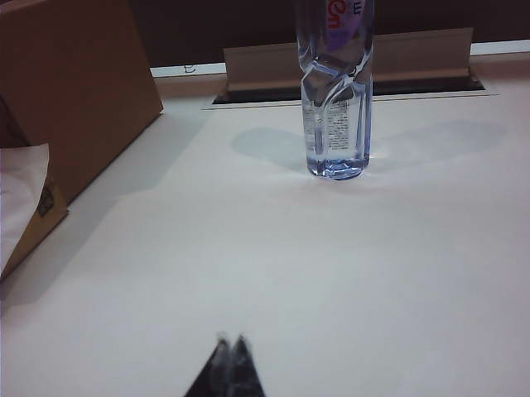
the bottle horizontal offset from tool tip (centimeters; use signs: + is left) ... -6.1
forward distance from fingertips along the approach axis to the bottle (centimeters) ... 25.7
